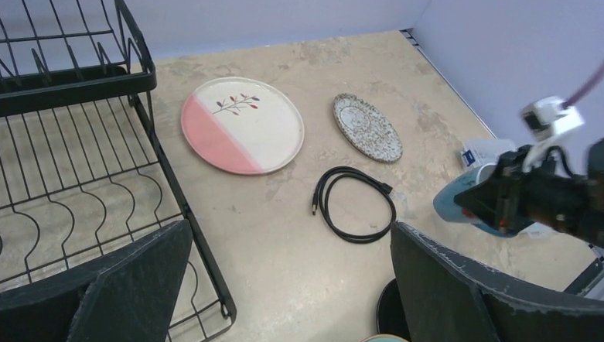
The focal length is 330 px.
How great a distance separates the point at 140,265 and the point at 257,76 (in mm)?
602

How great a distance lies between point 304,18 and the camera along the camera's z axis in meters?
0.725

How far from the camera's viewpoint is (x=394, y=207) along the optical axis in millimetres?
577

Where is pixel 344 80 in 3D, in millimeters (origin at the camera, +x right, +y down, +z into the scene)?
(94, -199, 733)

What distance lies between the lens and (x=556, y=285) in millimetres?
591

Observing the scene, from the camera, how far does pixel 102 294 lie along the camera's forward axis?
0.083 meters

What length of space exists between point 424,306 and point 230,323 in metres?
0.370

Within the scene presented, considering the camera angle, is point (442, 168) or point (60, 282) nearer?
point (60, 282)

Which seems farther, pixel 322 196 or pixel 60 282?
pixel 322 196

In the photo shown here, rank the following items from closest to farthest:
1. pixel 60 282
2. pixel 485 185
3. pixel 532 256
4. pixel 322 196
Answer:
pixel 60 282 < pixel 485 185 < pixel 322 196 < pixel 532 256

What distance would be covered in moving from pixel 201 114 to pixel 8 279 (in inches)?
13.00

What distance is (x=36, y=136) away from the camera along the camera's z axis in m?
0.471

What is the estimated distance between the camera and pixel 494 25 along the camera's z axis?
0.768 m

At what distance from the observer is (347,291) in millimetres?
481

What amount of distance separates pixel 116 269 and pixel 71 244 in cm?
40.6

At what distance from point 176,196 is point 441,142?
0.547 m

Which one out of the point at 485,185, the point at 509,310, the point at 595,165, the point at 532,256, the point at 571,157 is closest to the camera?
the point at 509,310

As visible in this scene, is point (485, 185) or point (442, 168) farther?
point (442, 168)

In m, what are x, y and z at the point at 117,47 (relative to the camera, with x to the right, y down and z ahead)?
(-0.318, -0.212, 0.575)

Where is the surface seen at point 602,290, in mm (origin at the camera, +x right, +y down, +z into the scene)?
(562, 224, 610)

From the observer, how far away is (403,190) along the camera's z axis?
0.610 metres

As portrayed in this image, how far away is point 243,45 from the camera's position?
2.305 ft

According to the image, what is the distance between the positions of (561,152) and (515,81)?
488mm
